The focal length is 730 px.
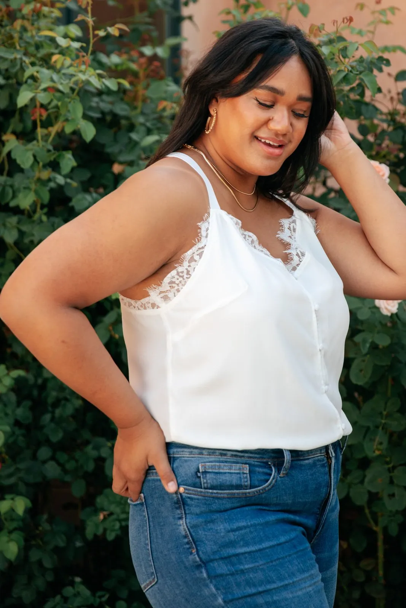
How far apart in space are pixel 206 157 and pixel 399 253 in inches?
22.5

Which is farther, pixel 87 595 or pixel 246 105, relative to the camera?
pixel 87 595

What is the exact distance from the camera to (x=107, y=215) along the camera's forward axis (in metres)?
1.35

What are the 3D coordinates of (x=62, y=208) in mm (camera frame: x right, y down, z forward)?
(-541, -368, 2789)

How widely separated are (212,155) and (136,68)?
1.46 m

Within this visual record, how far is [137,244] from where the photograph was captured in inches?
52.9

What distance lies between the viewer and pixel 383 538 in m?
2.89

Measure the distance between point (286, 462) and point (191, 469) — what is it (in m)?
0.19

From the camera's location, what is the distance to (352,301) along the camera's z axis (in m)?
2.43

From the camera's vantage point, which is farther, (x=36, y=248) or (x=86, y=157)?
(x=86, y=157)

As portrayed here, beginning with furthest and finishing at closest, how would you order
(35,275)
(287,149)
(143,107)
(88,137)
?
1. (143,107)
2. (88,137)
3. (287,149)
4. (35,275)

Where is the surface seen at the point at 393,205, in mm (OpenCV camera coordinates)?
(483, -250, 1843)

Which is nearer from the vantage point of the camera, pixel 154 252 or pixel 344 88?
pixel 154 252

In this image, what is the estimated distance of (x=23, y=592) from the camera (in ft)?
8.60

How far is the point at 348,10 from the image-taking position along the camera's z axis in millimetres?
3465

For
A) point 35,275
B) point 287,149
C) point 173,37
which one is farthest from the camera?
point 173,37

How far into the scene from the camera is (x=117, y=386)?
144cm

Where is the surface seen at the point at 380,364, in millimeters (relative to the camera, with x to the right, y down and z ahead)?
(605, 208, 2475)

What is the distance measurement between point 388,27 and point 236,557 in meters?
2.78

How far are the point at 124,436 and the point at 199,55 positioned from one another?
2.74m

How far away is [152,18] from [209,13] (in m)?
0.34

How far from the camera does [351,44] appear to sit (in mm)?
2326

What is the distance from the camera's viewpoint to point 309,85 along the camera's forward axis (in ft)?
5.23
